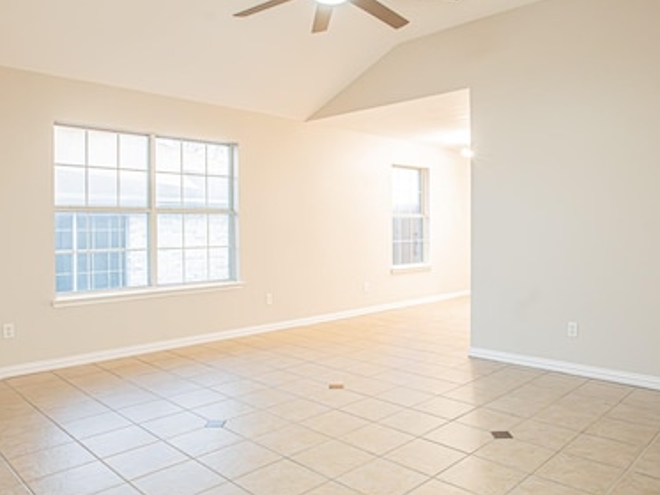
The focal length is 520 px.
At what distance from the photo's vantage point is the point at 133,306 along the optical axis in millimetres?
5208

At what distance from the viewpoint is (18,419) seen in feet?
11.7

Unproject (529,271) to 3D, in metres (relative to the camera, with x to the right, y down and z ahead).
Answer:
(1.73, 0.20, 4.41)

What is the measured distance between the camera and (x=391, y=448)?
2.95 metres

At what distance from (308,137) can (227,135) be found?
45.0 inches

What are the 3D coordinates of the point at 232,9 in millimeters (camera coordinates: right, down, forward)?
(-797, -1985, 4342)

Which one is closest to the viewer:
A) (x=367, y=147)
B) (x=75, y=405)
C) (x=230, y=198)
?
(x=75, y=405)

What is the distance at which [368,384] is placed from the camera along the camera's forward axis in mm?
4140

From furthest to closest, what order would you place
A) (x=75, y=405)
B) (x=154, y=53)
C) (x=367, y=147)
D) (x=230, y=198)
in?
(x=367, y=147), (x=230, y=198), (x=154, y=53), (x=75, y=405)

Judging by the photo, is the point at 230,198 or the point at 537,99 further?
the point at 230,198

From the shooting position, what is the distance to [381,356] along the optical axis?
5011 millimetres

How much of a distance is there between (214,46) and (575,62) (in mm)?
3108

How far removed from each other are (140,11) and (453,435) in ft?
12.6

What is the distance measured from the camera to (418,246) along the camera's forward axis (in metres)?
8.36

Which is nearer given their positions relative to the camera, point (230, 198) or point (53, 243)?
point (53, 243)

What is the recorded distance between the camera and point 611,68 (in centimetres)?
385

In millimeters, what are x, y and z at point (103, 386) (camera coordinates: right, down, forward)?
(-1750, 1073, 4255)

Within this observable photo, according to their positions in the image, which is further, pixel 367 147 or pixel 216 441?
pixel 367 147

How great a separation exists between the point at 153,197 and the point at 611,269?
4.28 m

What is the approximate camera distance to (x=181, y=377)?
4.45 metres

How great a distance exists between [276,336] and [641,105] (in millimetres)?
4221

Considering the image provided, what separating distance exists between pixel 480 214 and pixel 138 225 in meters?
3.35

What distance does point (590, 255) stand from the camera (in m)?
4.05
